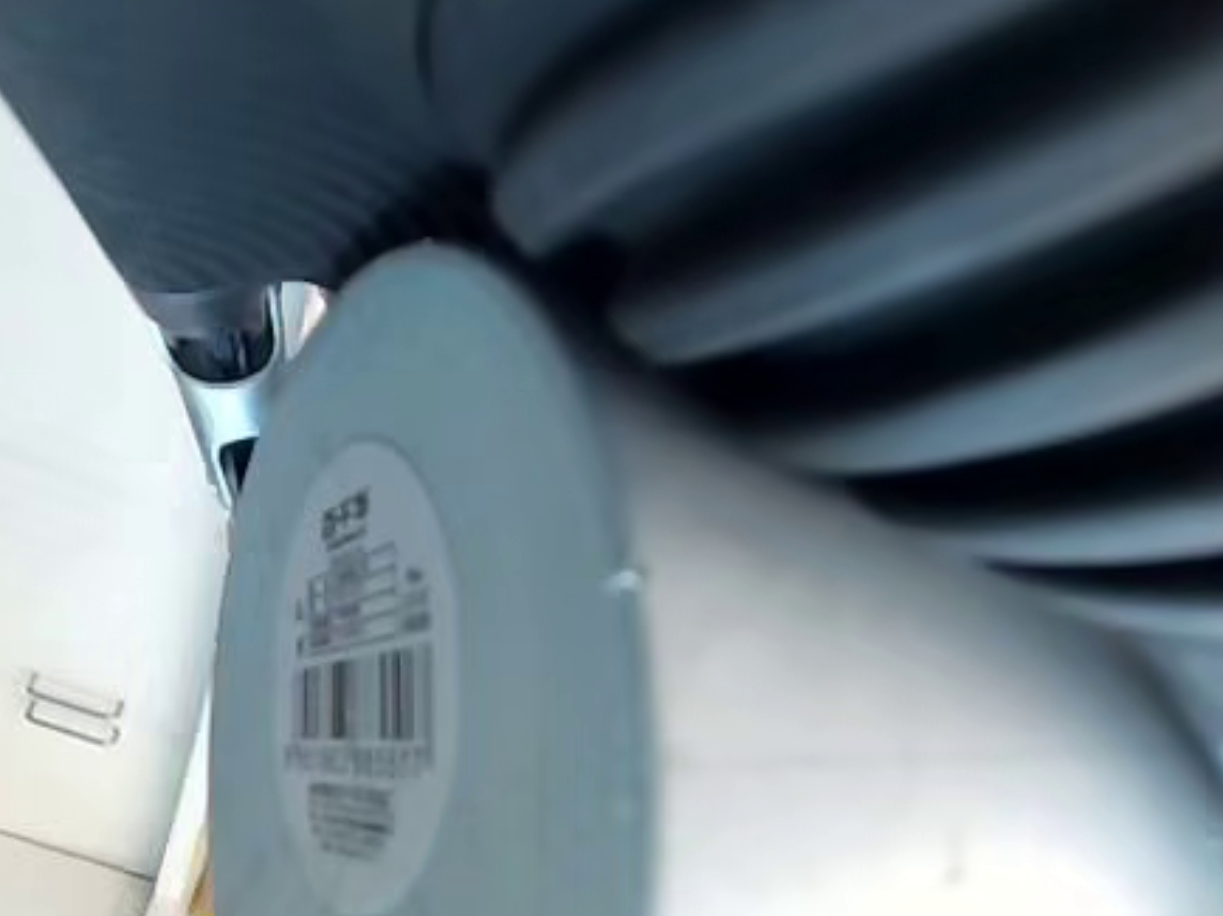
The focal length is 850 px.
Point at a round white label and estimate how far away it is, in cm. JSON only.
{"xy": [367, 646], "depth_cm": 8.3}
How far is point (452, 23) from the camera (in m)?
0.061
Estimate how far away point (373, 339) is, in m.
0.084
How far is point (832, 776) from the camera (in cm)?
6.0
